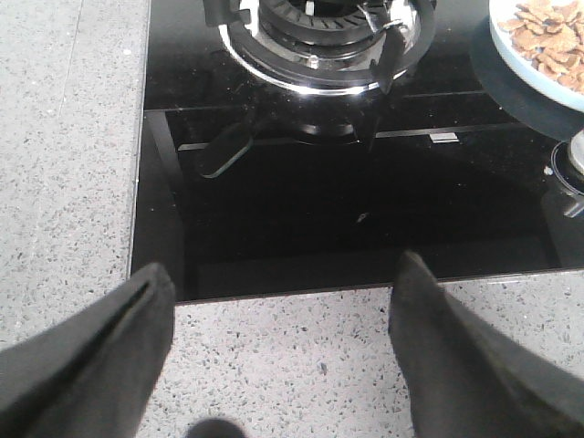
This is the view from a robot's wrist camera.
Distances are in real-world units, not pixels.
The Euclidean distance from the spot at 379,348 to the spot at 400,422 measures 3.8 cm.
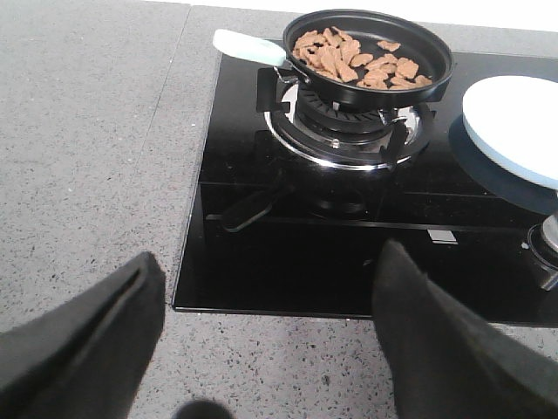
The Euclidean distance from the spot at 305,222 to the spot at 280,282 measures 6.4 cm.
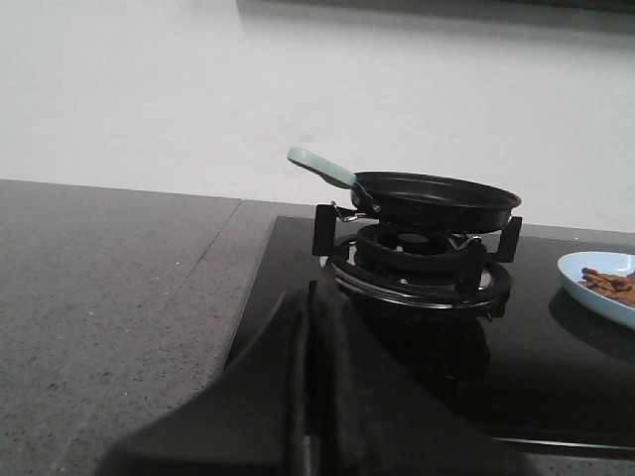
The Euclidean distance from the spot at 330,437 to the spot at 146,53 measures 71.1 cm.
